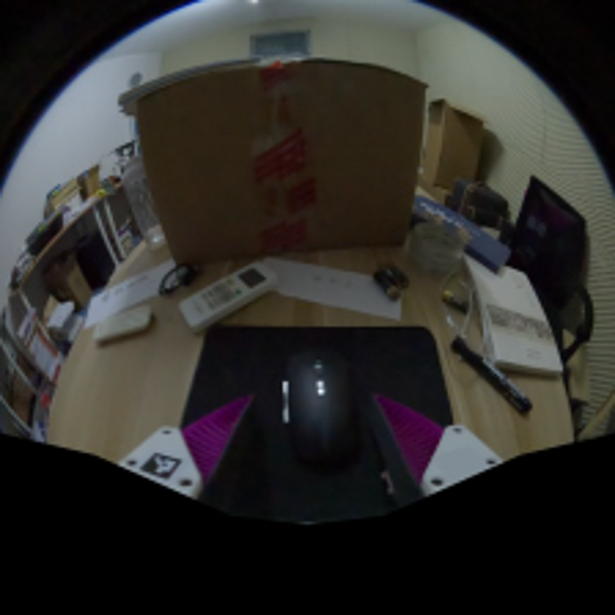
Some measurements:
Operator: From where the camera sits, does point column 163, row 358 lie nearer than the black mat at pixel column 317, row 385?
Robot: no
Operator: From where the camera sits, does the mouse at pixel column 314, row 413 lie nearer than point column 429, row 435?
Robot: no
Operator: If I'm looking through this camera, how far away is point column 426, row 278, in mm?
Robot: Maybe 340 mm.
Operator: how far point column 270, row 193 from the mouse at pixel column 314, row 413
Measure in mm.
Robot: They're about 277 mm apart.
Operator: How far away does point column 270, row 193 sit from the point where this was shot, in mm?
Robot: Approximately 302 mm.
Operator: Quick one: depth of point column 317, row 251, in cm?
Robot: Close to 38.7 cm.
